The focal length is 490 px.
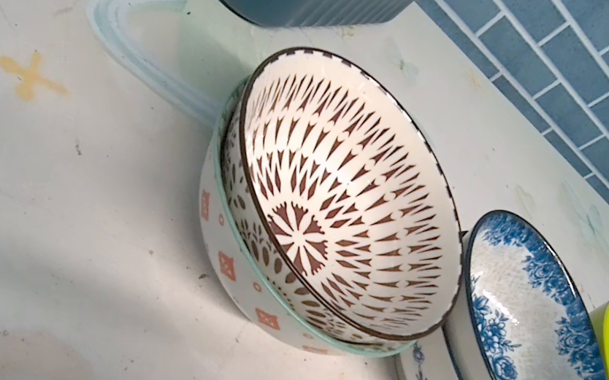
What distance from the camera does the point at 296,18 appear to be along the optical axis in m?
0.334

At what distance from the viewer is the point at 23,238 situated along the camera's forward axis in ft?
0.561

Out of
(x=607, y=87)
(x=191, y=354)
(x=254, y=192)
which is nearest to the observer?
(x=254, y=192)

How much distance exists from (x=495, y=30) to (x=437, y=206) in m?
0.441

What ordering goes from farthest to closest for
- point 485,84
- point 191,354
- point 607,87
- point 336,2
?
point 607,87 > point 485,84 > point 336,2 > point 191,354

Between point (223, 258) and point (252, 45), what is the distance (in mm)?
172

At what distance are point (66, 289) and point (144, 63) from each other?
116mm

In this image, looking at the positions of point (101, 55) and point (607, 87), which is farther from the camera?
point (607, 87)

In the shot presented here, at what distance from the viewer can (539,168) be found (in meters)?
0.602

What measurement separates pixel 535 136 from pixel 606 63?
11.3 cm

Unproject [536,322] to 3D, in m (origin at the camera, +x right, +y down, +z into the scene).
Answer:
(0.138, 0.075, 0.280)

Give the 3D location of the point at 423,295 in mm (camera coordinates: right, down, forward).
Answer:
(52, 45, 210)

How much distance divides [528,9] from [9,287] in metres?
0.592

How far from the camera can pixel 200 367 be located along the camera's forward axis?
0.620ft

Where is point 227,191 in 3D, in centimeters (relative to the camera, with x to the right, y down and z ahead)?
(-2.6, 0.2, 16.9)

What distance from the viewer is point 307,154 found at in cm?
24.1

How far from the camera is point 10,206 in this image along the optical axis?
17.4 centimetres

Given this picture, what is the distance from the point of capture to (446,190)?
0.234m

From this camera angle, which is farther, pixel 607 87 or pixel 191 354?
pixel 607 87

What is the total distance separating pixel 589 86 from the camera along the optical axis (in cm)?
65.8

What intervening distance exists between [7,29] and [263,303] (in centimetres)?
14.5

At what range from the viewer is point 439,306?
0.649ft

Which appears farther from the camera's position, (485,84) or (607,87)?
(607,87)
